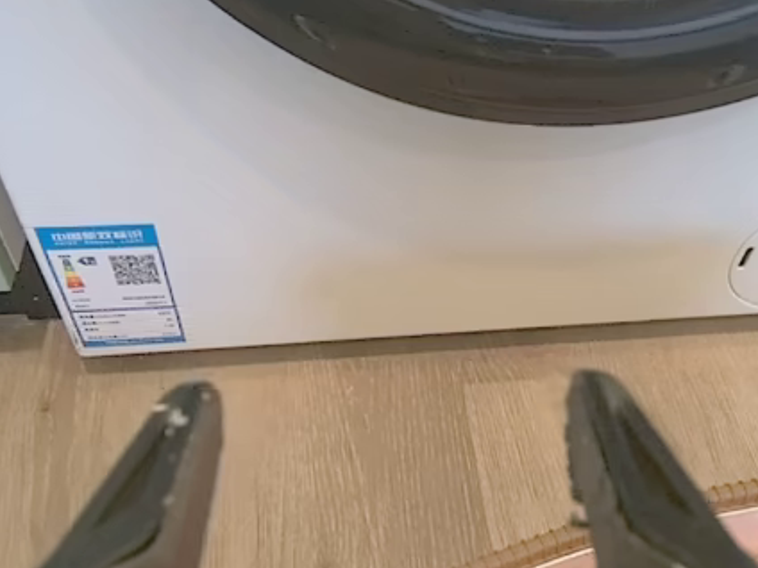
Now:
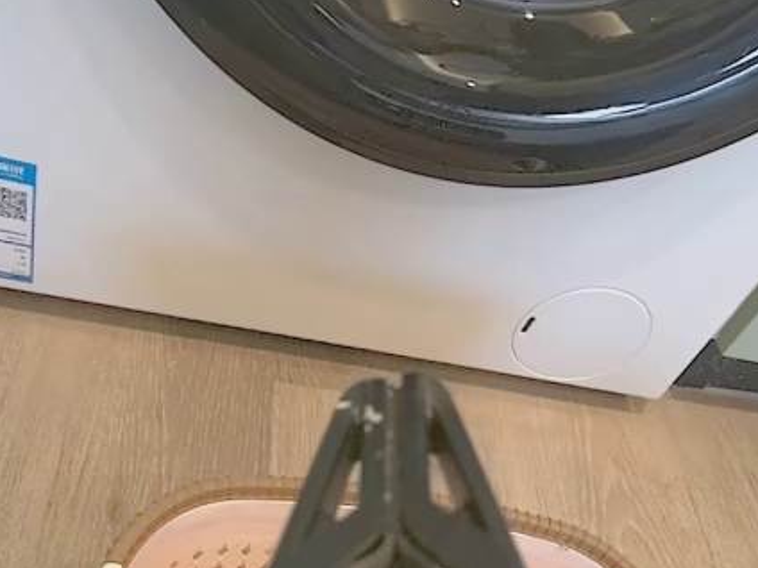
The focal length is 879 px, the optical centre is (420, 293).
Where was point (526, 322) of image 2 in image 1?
[743, 254]
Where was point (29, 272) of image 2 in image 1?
[180, 331]
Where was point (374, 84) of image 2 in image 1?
[502, 36]
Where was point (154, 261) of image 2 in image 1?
[304, 291]
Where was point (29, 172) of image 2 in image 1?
[148, 233]
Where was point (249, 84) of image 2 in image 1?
[351, 79]
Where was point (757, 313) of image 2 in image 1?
out of view
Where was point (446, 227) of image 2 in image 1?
[625, 175]
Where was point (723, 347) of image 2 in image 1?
out of view
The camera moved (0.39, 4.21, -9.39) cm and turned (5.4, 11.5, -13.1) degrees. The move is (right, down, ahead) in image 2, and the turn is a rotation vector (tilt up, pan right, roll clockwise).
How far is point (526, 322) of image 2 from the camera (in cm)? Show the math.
Match in image 1: (743, 254)
Lens distortion: small
Without the rotation = (743, 254) rotated by (-5.4, -11.5, 13.1) degrees = (547, 388)
Disparity in y = 388 - 322 = 66 px
Pixels from centre = 388 - 293 = 95 px
Depth = (focal length × move down - pixels from centre × move ahead) / disparity = (879 × 4.21 - 95 × (-9.39)) / 66 = (3700.59 - (-892.05)) / 66 = 4592.64 / 66 = 69.6 cm
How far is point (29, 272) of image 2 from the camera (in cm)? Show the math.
Match in image 1: (180, 331)
Lens distortion: small
Without the rotation = (180, 331) rotated by (-5.4, -11.5, 13.1) degrees = (-37, 339)
Disparity in y = 339 - 272 = 67 px
Pixels from centre = 339 - 293 = 46 px
Depth = (focal length × move down - pixels from centre × move ahead) / disparity = (879 × 4.21 - 46 × (-9.39)) / 67 = (3700.59 - (-431.94)) / 67 = 4132.53 / 67 = 61.7 cm
